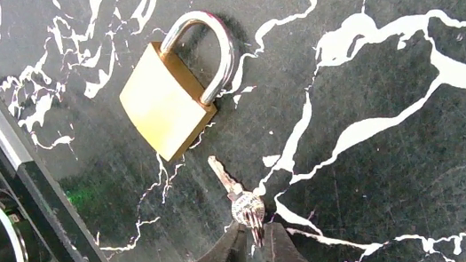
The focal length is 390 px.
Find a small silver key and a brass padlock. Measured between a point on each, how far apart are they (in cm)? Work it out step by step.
Small silver key: pixel (248, 208), depth ≈ 15.4 cm
Brass padlock: pixel (167, 103), depth ≈ 14.9 cm
Gap across the image ≈ 5.2 cm
Depth gap = 15.4 - 14.9 = 0.5 cm
Straight-line distance = √(gap across the image² + depth gap²) = √(5.2² + 0.5²) = 5.2 cm
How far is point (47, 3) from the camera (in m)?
0.19
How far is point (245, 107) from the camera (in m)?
0.14
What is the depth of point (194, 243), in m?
0.18
